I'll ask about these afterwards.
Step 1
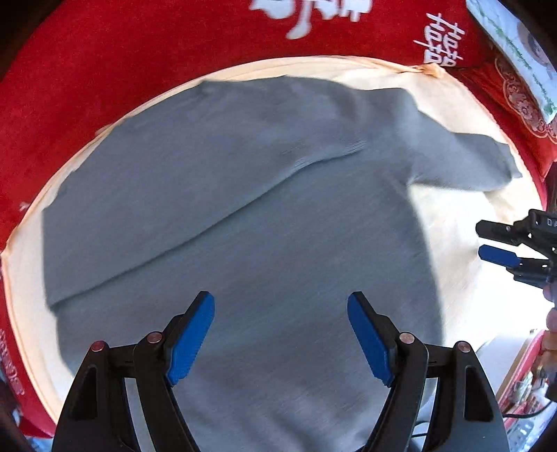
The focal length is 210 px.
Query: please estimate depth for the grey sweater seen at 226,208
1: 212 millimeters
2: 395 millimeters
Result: 1
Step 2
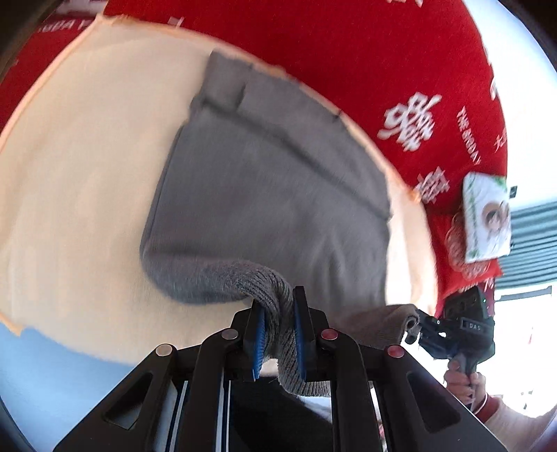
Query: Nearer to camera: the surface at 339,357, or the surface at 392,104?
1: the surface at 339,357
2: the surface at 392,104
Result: 1
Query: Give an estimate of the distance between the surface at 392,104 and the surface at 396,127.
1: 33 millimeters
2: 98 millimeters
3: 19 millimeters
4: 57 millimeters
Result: 2
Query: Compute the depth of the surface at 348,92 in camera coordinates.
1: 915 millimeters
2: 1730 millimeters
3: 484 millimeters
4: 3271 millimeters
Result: 3
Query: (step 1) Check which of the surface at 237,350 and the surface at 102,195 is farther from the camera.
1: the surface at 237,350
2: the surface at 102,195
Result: 2
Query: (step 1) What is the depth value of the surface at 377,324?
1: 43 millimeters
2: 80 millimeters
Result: 2
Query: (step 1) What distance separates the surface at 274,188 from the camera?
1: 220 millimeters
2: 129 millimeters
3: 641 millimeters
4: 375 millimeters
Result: 1
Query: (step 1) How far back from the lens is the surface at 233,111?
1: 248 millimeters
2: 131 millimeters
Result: 1
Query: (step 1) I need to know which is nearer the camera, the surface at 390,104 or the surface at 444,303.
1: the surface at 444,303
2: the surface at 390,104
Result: 1
